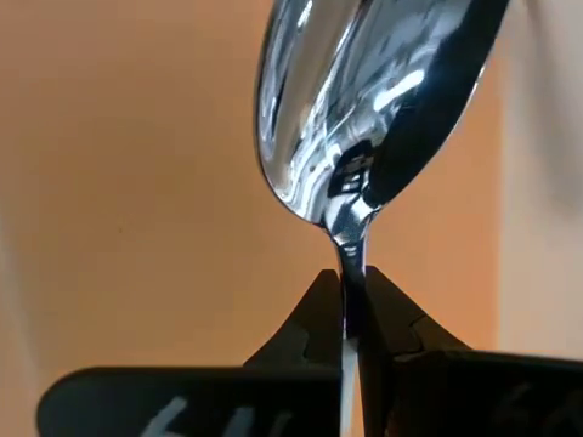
In this picture, how far from the camera is the bowl at (390,84), in millimeters? A rough figure will do. Leave out the unit.
Answer:
83
In terms of distance from the camera, does the spot at (146,174) exceed the spot at (463,88)? Reply YES or NO.
Answer:
YES
distance the spot at (539,325) and the spot at (146,174)
Use millimeters. A rough figure will do. Leave out the unit.
Answer:
184
So how far is the shiny metal spoon at (371,98) from the bowl at (390,84), in millimeters? A rough figure will do. Leave out the unit.
Answer:
5
Is the spot at (327,257) farther from the camera than the spot at (420,112), or is it the other way around?
Answer:
spot at (327,257)
What depth does the camera see the shiny metal spoon at (371,98) at, in millimeters? A rough figure will do. Leave out the unit.
Answer:
84
What is the distance between the camera and the spot at (347,204), in millimeters? A rough figure will do. Leave out the unit.
Answer:
92
Of the spot at (539,325) and the spot at (41,57), which sits deeper in the scene?
Answer:
spot at (539,325)
